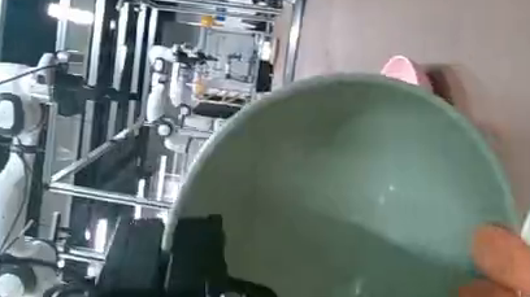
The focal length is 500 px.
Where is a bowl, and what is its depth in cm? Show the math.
Position in the image: (350, 186)
Edges: (210, 140), (468, 247)
Span in the image = √((468 − 210)² + (247 − 140)²) = 279 px
Physical span ≈ 9.2 cm
Depth = focal length × physical span / span in the image = 500 × 9.2 / 279 = 16.5 cm
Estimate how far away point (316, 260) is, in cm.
18.0
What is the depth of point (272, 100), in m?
0.150
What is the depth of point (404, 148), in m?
0.166
